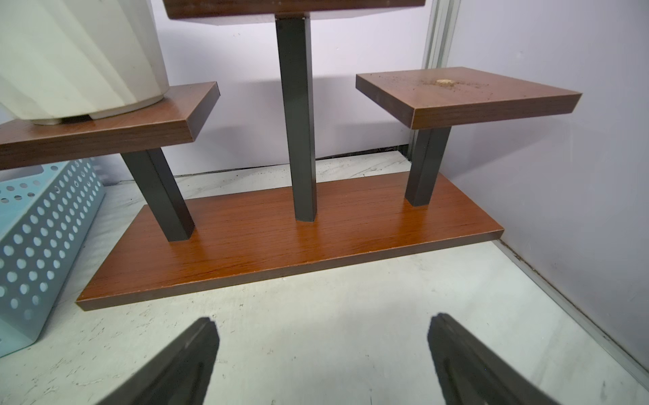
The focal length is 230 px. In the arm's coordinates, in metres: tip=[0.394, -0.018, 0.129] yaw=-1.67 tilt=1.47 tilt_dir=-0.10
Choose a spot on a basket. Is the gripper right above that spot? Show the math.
Basket: at (50, 201)
Where the gripper would land: below the image
Error right in the image: about -0.311 m
Error up in the image: about 0.161 m
Image right, in the arm's axes = (cos(yaw), sin(yaw)) = (cos(-1.67), sin(-1.67)) = (-0.099, -0.995)
Image up, in the arm's axes = (-sin(yaw), cos(yaw)) = (0.995, -0.099)
Move = error right * image right + error up * image up = -0.311 * (-0.099, -0.995) + 0.161 * (0.995, -0.099) = (0.191, 0.294) m
Target = tip + move = (0.394, -0.018) + (0.191, 0.294) = (0.585, 0.276) m
Distance to move = sqrt(0.191^2 + 0.294^2) = 0.351 m
Lined up (within 0.02 m)? 0.351 >= 0.02, so no
